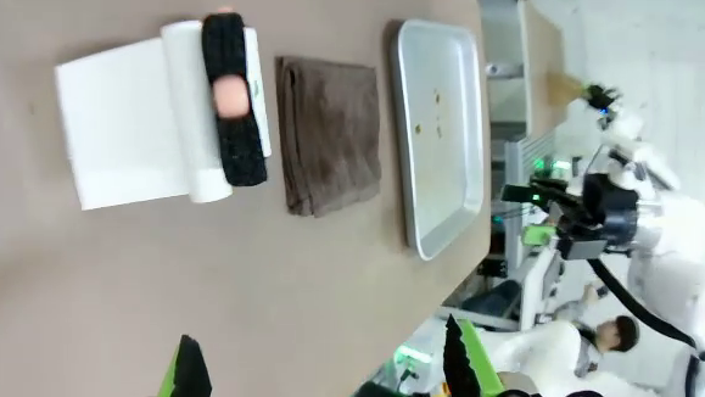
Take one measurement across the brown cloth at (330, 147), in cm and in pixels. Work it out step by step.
True size ≈ 16.3 cm
Endpoints: (324, 61), (336, 209)
Size in the image = √((336 - 324)² + (209 - 61)²) = 148 px
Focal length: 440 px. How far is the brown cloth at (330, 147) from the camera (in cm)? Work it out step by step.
Distance from the camera = focal length · true size / size in the image = 440 · 16.3 / 148 = 48.5 cm
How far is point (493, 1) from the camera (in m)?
3.088
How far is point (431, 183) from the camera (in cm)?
70.6
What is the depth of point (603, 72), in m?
2.866
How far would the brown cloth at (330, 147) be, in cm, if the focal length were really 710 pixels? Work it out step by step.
Distance from the camera = focal length · true size / size in the image = 710 · 16.3 / 148 = 78.2 cm
